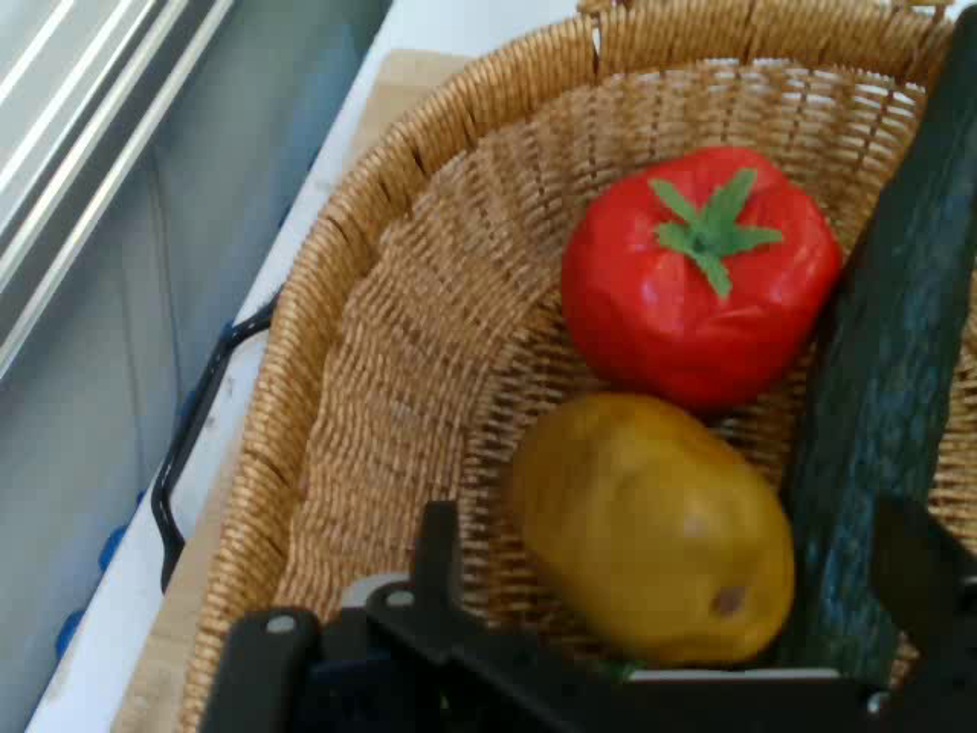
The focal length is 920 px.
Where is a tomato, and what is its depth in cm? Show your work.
Pixel: (704, 260)
Opposite edges: (585, 217), (810, 330)
Size in the image = √((810 - 585)² + (330 - 217)²) = 252 px
Physical size ≈ 6.9 cm
Distance = focal length × physical size / size in the image = 920 × 6.9 / 252 = 25.2 cm
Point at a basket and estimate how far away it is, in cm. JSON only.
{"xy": [419, 347], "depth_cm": 30.3}
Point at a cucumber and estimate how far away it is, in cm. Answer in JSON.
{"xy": [870, 431], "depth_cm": 23.1}
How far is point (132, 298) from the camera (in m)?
0.631
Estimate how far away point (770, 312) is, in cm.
24.7
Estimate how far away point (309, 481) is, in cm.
25.4
